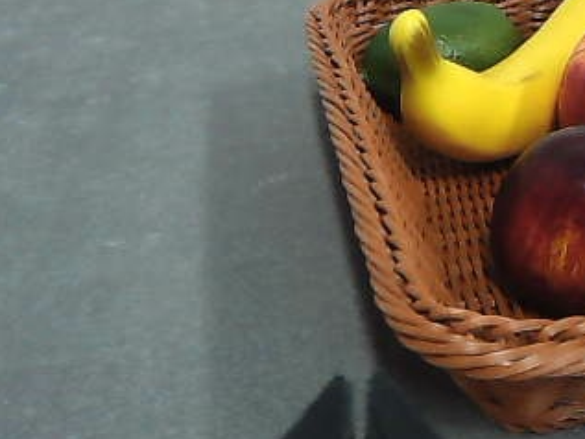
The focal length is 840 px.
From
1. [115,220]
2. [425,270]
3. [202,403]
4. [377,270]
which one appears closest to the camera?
[377,270]

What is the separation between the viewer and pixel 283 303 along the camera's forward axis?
32.7cm

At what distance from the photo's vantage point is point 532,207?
0.273m

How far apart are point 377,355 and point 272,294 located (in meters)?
0.055

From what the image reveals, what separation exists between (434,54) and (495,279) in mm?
90

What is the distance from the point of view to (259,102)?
47.7 centimetres

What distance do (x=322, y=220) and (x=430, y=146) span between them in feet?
0.194

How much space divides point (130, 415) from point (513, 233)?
0.143 meters

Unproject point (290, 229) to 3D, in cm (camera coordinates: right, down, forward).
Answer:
(-0.1, 0.4, 36.9)

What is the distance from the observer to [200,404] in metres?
0.287

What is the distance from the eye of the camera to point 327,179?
0.401 metres

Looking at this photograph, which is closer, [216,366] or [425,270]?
[425,270]

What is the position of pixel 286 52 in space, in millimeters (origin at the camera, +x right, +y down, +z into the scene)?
(-3, -107, 537)

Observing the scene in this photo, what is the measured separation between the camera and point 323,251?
354 millimetres

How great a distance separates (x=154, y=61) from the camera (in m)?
0.538

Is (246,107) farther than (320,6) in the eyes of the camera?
Yes

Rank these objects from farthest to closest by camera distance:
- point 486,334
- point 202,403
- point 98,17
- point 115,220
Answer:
point 98,17 > point 115,220 > point 202,403 > point 486,334

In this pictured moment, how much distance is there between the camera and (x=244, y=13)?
60.2cm

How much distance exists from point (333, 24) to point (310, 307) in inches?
6.25

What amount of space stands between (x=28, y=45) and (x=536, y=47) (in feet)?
1.163

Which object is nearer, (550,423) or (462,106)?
(550,423)

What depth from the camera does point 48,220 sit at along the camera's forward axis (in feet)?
1.285

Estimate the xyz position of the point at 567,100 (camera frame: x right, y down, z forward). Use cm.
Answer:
(11.3, -4.9, 33.7)
